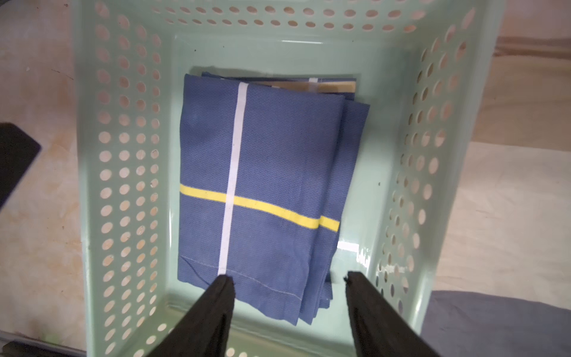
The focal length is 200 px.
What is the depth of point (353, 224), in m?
0.189
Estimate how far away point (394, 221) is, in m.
0.169
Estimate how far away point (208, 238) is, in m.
0.209
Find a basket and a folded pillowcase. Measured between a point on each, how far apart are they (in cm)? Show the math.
Basket: pixel (123, 154), depth ≈ 17.7 cm
Folded pillowcase: pixel (262, 191), depth ≈ 18.4 cm
Difference across the image ≈ 12.6 cm
Depth difference = 18.4 − 17.7 = 0.7 cm
Distance = √(difference across the image² + depth difference²) = √(12.6² + 0.7²) = 12.6 cm
